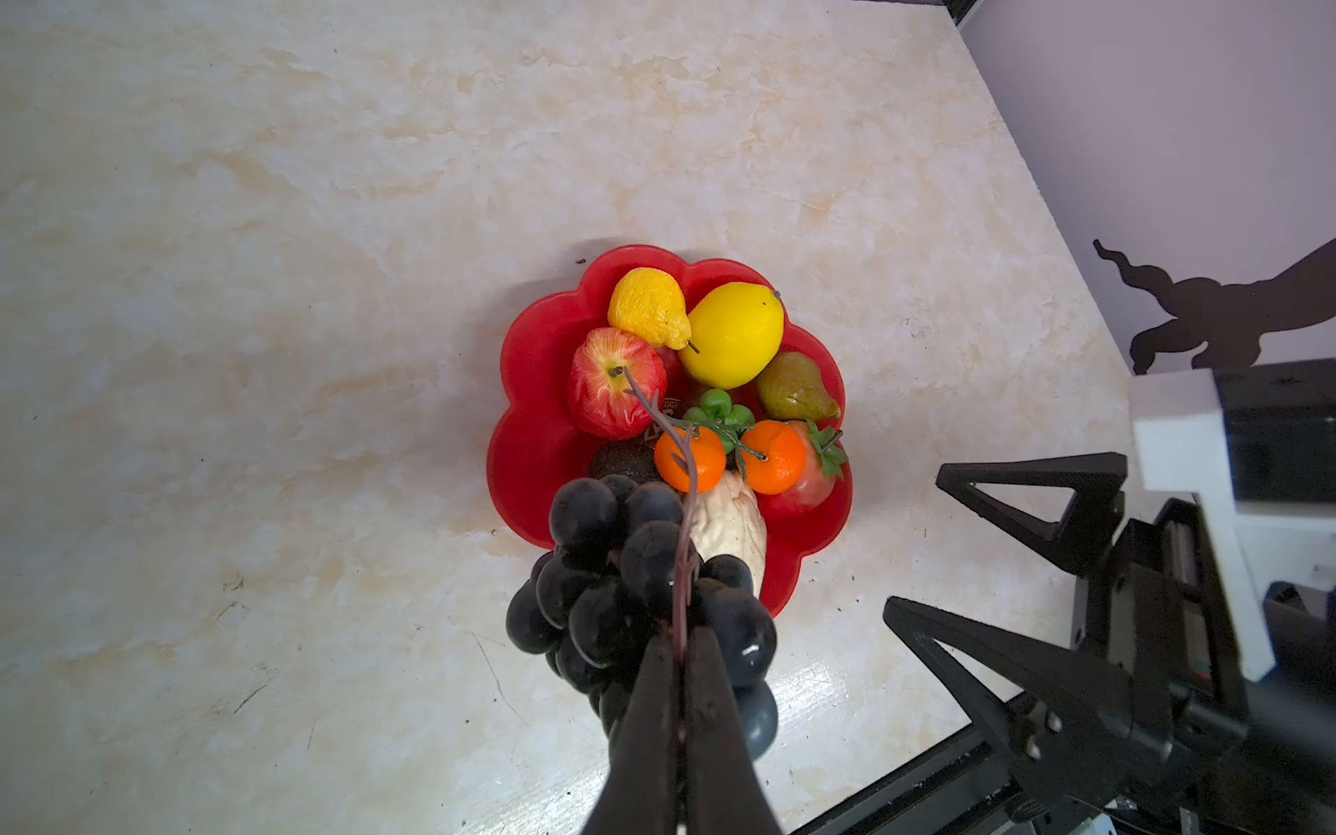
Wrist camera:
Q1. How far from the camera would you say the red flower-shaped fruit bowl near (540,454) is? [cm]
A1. about 30.3 cm

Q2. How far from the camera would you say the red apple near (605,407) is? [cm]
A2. about 29.3 cm

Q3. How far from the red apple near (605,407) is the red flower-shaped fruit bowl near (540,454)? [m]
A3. about 0.053 m

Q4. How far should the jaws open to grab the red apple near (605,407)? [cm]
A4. about 6.0 cm

